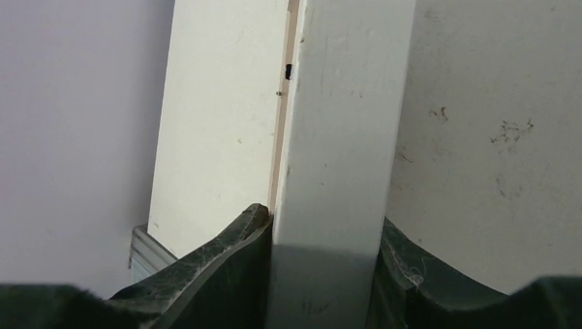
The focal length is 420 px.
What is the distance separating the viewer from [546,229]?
335 millimetres

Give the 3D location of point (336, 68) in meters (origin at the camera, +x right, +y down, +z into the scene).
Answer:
(0.010, -0.022, 0.095)

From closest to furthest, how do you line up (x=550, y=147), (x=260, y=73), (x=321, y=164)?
(x=321, y=164)
(x=550, y=147)
(x=260, y=73)

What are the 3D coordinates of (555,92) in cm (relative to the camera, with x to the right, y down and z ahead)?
(21.6, -5.9, 32.5)

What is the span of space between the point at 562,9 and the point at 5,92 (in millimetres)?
700

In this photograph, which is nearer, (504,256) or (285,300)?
(285,300)

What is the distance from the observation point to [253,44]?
58.5 centimetres

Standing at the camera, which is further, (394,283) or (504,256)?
(504,256)

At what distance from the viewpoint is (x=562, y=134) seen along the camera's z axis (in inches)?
12.73

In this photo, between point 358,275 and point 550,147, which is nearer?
point 358,275

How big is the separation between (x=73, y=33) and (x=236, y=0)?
10.41 inches

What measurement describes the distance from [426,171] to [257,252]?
1.103 feet

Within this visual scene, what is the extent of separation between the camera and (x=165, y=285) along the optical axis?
3.04 inches

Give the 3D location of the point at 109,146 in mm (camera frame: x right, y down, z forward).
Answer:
(-317, -32, 761)

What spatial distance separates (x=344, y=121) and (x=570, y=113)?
307 millimetres

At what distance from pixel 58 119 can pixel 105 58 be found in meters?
0.122

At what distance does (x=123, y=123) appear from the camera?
0.765 meters

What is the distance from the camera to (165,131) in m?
0.762

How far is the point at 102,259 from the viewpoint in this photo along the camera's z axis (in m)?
0.821

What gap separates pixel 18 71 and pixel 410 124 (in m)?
0.563

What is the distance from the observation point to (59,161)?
0.710 metres

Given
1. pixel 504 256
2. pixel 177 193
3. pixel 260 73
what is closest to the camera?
pixel 504 256

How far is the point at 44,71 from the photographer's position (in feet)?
2.139
